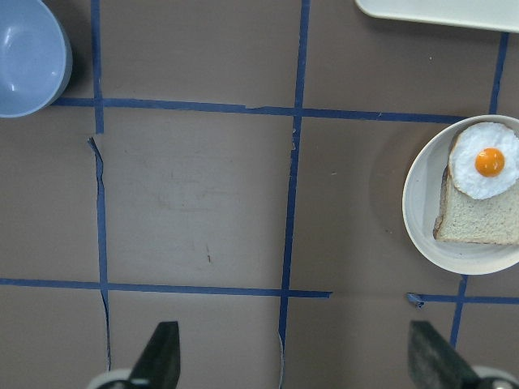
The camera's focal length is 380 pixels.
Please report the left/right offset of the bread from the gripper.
right by 27.5 centimeters
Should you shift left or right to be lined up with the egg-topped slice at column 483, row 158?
right
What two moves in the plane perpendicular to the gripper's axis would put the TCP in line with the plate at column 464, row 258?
right by 25.5 centimeters and down by 6.1 centimeters
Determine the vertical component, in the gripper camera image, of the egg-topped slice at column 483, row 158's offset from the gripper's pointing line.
up by 7.1 centimeters
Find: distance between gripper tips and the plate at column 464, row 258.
42.0 centimeters
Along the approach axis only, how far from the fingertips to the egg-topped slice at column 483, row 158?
29.1 centimeters
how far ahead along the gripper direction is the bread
31.2 centimeters
